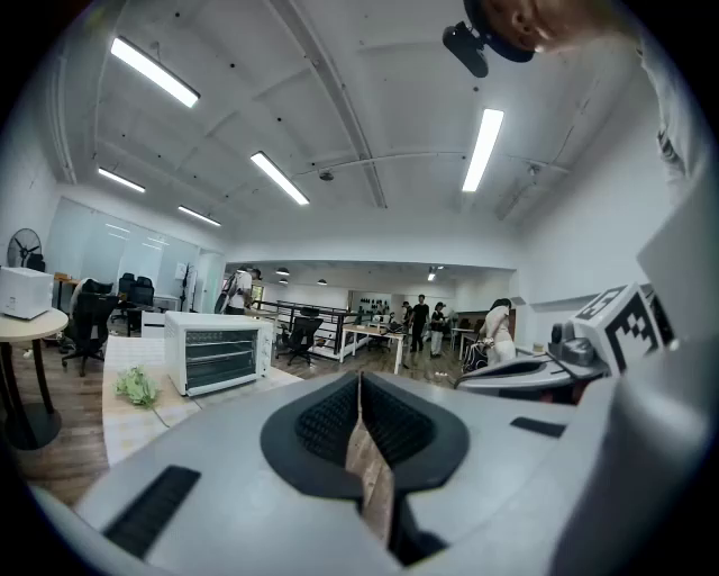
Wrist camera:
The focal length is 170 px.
what depth is point <257, 147> at
I need it in m. Leave out the unit.

2.27

depth from camera for point <255, 179>
I need it in m. Leave out the unit.

3.11

What's the distance between point <255, 179> and point <257, 147>? I need it in m. Leave out the unit.

0.99

How far apart, point to point, are point <428, 378> and point <292, 302>? I need it in m. Leave out the unit.

4.51

